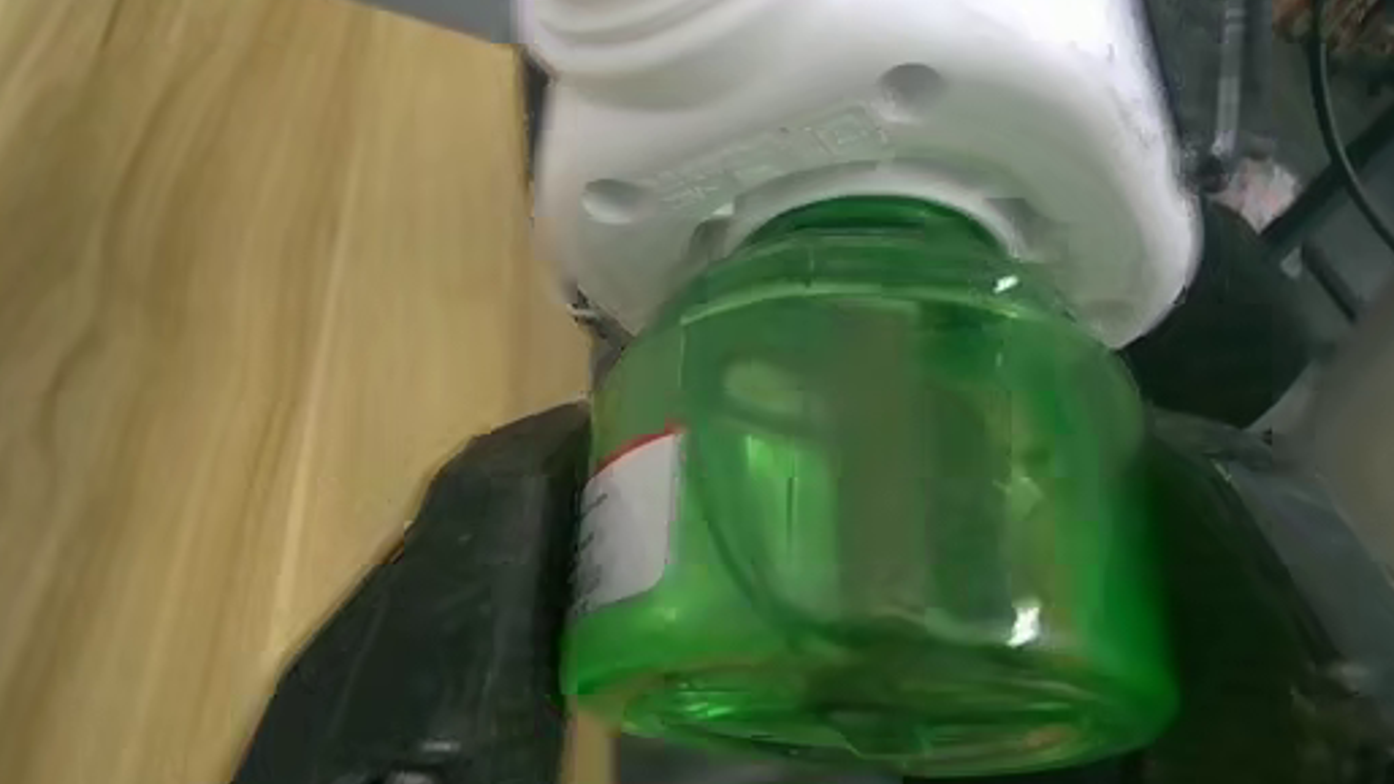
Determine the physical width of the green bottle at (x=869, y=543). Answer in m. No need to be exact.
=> About 0.04 meters.
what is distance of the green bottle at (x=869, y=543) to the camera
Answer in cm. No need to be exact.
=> About 6 centimeters.
